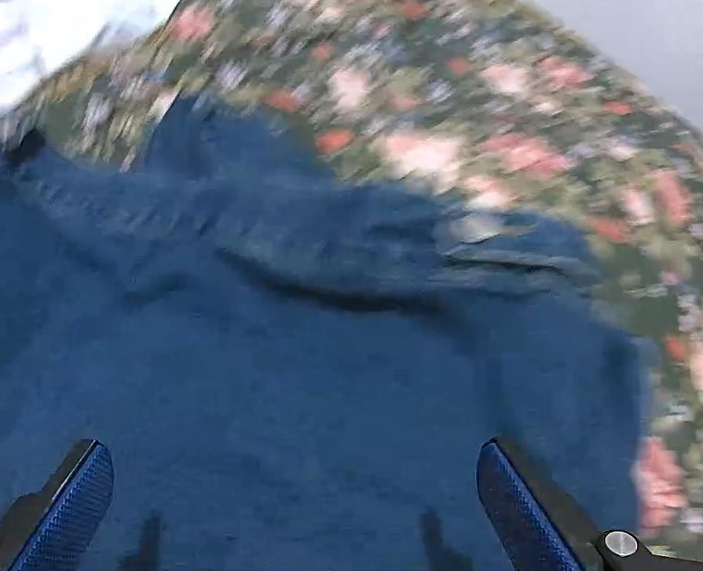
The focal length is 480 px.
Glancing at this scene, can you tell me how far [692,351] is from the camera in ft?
0.909

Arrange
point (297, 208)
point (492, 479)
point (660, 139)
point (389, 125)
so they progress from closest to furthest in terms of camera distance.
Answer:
point (492, 479)
point (297, 208)
point (389, 125)
point (660, 139)

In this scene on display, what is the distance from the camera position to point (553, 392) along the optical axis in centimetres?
20.2

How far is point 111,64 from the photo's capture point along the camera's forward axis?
16.16 inches

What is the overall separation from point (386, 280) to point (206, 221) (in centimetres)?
10.1

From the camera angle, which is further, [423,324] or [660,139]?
[660,139]

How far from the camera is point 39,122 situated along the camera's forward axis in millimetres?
324

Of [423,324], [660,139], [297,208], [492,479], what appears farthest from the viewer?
[660,139]

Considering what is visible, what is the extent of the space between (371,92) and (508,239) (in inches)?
11.91

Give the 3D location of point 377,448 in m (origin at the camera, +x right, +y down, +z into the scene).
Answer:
(0.012, 0.068, 0.195)

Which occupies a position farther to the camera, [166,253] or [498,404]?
[166,253]

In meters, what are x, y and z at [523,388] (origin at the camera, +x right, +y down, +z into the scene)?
(0.078, 0.045, 0.204)

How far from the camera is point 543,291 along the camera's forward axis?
0.214m

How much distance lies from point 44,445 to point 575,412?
25.8 centimetres

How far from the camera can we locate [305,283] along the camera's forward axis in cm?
22.8

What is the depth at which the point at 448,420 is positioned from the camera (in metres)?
0.197

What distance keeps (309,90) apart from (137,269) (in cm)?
27.2

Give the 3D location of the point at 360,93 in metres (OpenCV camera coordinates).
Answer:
(0.012, -0.190, 0.454)

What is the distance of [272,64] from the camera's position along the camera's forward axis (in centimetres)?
44.4

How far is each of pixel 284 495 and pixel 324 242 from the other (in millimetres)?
117

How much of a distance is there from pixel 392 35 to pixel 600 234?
1.075 feet

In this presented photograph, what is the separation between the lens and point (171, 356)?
0.740ft

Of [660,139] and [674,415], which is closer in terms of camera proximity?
[674,415]
